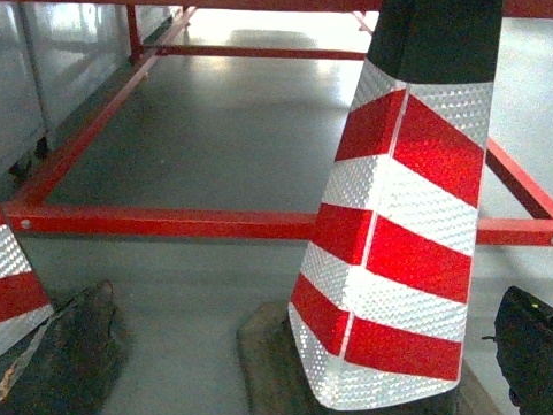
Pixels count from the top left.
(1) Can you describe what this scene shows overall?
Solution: A post with red and white reflective stripes and a dark top stands on a dark base in front of a red metal frame. The floor is smooth and grey, and part of another striped object shows at the left edge. Dark shapes also come into view at the lower left and right edges.
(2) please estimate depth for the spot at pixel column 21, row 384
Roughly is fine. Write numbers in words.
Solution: seven centimetres
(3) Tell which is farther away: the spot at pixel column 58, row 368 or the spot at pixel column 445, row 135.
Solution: the spot at pixel column 445, row 135
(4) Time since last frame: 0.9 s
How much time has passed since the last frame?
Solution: 0.9 s
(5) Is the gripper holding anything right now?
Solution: Nothing that can be seen.
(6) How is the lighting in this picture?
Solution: The light is fairly bright, with a washed-out glare on the floor towards the back.
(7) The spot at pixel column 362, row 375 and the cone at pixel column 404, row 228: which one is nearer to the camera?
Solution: the cone at pixel column 404, row 228
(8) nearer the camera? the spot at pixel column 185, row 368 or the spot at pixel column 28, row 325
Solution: the spot at pixel column 28, row 325
